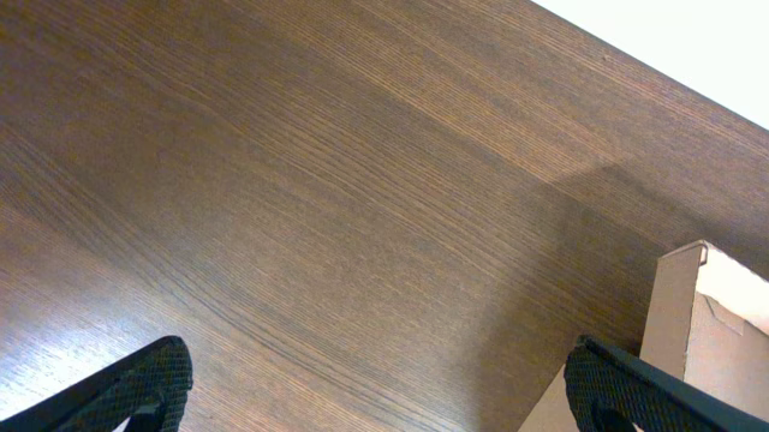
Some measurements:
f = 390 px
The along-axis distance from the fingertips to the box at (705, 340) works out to 16 centimeters.
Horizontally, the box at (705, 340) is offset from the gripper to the right.
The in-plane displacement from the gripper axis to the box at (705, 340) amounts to 25 centimeters right and 15 centimeters down.
